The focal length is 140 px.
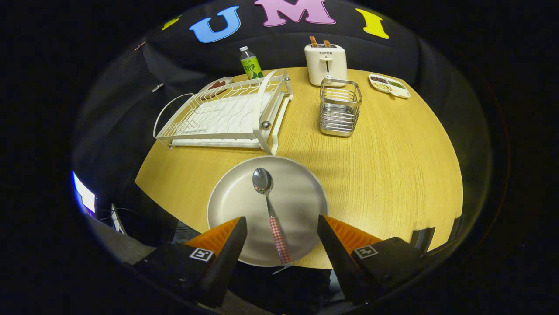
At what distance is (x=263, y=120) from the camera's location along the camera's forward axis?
222mm

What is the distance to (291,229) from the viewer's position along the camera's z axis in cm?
19.0

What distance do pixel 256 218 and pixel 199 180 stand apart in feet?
0.577

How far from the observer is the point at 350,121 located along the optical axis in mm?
232

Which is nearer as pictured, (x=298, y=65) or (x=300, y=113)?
(x=300, y=113)

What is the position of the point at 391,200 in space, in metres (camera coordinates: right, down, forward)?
(0.175, 0.068, 0.174)

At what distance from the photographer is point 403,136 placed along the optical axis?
227 mm

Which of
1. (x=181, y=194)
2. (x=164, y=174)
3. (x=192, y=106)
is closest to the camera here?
(x=181, y=194)

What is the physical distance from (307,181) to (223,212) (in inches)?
6.28

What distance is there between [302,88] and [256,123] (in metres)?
0.311

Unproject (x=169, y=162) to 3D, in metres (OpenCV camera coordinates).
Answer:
(-0.372, -0.004, 0.357)

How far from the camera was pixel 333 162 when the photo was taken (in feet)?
0.776

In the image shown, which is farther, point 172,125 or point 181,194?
point 172,125

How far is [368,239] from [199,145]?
0.396 metres

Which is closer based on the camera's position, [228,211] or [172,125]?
[228,211]

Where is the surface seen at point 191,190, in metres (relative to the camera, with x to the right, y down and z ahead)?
(-0.210, 0.072, 0.275)

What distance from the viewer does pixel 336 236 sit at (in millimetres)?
96

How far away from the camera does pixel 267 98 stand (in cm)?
37.3

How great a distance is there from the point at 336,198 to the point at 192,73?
3.520 feet

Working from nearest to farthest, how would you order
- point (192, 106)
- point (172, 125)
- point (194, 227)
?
point (194, 227)
point (172, 125)
point (192, 106)

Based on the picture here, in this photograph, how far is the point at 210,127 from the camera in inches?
14.41

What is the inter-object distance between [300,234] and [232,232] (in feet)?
0.366

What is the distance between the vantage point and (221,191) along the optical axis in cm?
23.7
